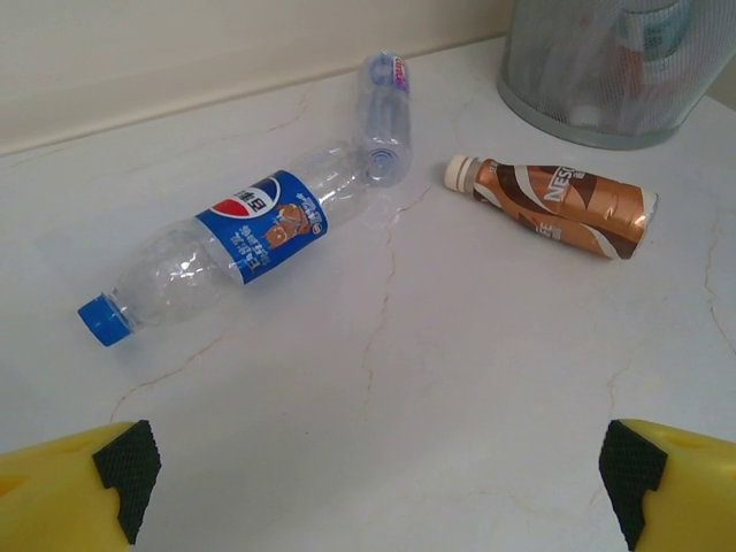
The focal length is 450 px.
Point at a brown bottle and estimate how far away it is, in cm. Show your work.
Pixel: (589, 212)
Endpoints: (449, 164), (646, 230)
Size in the image = √((646 − 449)² + (230 − 164)²) = 208 px
Real size ≈ 16.4 cm
Distance = focal length × real size / size in the image = 450 × 16.4 / 208 = 35.5 cm
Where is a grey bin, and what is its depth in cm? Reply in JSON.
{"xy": [604, 74], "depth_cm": 41.6}
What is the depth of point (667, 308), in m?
0.35
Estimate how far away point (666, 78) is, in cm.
41.0
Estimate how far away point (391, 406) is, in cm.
28.8
